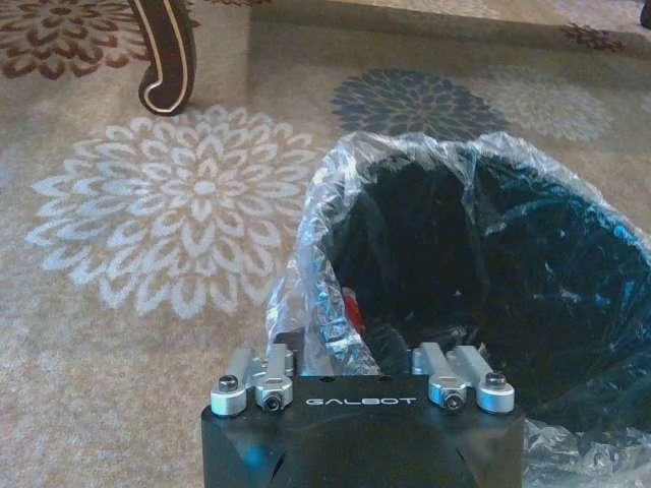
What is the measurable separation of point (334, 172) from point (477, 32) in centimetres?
118.7

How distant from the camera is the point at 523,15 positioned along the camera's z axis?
1331mm

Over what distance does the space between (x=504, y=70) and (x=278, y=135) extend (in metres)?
0.674

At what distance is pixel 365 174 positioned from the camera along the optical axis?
0.260 m

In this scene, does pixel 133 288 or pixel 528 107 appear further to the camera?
pixel 528 107

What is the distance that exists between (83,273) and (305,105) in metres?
0.509

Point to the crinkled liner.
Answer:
(336, 234)

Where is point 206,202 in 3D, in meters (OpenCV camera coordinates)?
(-0.177, -0.068, 0.587)

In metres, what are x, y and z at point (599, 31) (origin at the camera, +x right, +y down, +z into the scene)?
(0.906, -0.729, 1.327)

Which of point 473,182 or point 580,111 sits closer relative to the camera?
point 473,182

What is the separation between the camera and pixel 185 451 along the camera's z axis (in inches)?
14.84

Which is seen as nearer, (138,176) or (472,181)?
(472,181)

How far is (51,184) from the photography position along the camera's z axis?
569 mm

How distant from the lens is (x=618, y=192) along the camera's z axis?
74.6cm

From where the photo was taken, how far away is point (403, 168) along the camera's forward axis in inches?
10.99

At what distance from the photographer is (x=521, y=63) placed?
107.2cm

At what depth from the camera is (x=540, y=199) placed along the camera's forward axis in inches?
11.23

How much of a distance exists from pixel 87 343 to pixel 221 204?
0.826 feet
